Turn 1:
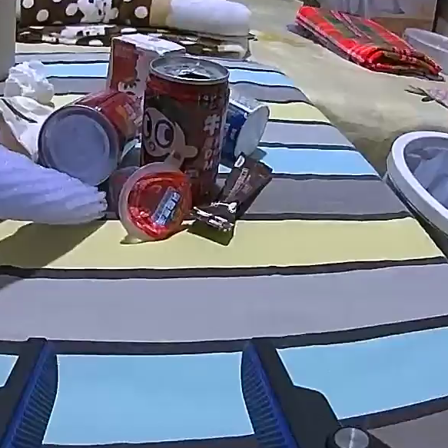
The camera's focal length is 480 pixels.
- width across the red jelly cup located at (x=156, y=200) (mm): 44
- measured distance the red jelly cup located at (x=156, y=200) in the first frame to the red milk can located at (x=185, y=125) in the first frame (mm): 46
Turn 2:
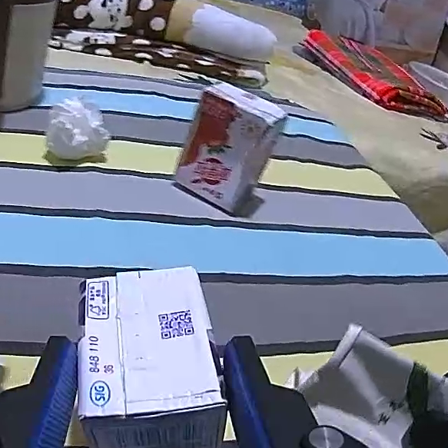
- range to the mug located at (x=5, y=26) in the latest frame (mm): 298
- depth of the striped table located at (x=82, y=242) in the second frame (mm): 264
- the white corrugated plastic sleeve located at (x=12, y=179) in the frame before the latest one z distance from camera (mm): 215
